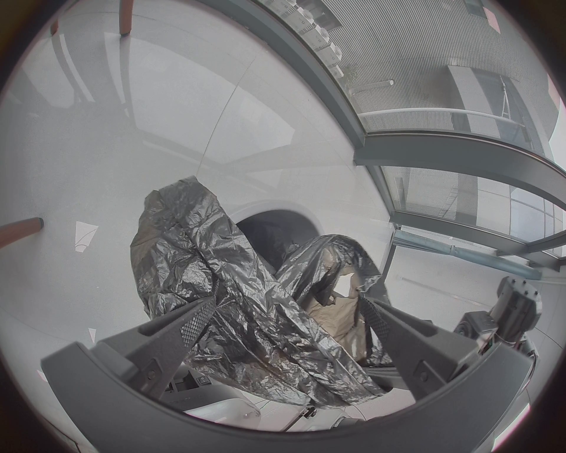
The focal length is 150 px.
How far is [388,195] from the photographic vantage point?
1.280m

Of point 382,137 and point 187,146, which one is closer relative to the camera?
point 187,146

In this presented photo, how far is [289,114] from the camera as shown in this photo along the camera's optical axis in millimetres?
409

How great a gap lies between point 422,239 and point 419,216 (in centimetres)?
75.1

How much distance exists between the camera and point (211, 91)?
253mm

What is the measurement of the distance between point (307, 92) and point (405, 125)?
486 mm

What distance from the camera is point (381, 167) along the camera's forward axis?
958mm

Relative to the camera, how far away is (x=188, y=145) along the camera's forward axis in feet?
0.856

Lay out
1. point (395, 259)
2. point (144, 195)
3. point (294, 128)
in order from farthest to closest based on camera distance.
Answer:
point (395, 259) → point (294, 128) → point (144, 195)

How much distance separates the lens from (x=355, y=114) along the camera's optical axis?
1.879 ft

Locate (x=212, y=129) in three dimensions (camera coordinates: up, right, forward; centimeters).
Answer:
(21.3, -15.4, 28.4)

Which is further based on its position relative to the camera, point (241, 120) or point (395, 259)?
point (395, 259)

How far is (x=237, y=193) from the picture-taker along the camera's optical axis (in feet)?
1.192

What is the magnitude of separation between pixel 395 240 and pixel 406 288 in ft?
2.875

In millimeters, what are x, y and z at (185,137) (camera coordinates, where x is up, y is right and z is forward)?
(181, -197, 252)

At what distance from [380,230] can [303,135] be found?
56.71 inches

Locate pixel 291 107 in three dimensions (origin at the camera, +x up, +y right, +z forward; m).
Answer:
(0.371, 0.026, 0.405)

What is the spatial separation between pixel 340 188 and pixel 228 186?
542mm

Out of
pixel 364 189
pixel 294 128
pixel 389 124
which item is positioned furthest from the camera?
pixel 364 189

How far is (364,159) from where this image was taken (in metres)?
0.689

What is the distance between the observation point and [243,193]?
374 millimetres

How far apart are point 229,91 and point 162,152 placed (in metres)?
0.209
